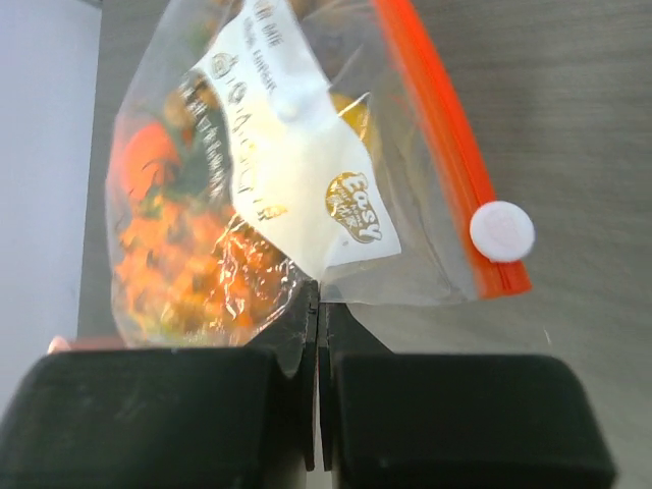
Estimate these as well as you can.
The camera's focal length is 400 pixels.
Query: Let me know the depth of the white slider near (501, 230).
Result: 14.0 centimeters
Query: Give me the depth of the spot at (428, 345).
Result: 22.8 centimeters
Query: Which is the closer of the two, the spot at (231, 373) or the spot at (591, 364)?
Result: the spot at (231, 373)
Query: At what distance from the camera does the spot at (628, 36) appear?
Result: 16.9 centimeters
Query: Can you tell how far the spot at (589, 183) is from the camera?
Result: 17.9 centimeters
Query: At what distance from the camera does the spot at (464, 49) appear?
Result: 21.1 centimeters
Query: Work out how far the spot at (501, 276) is from the camera's viewpoint.
Result: 14.6 centimeters
